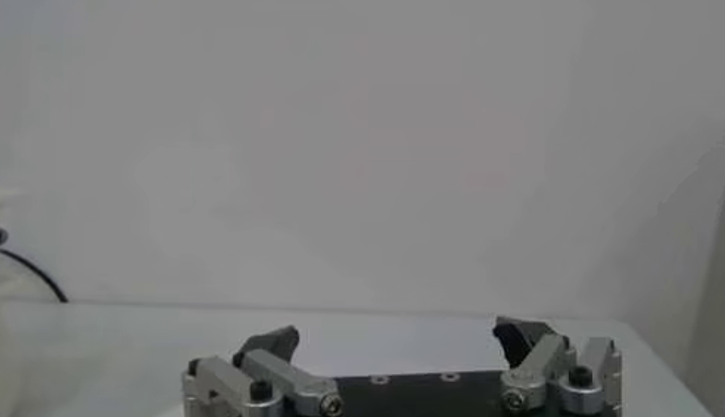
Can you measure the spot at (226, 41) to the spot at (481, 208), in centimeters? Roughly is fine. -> 34 centimeters
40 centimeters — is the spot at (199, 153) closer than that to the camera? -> no
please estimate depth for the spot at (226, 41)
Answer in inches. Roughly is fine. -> 22 inches
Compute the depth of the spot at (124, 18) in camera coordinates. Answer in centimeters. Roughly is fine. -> 56 centimeters
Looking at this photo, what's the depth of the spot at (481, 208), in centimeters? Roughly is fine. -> 55 centimeters
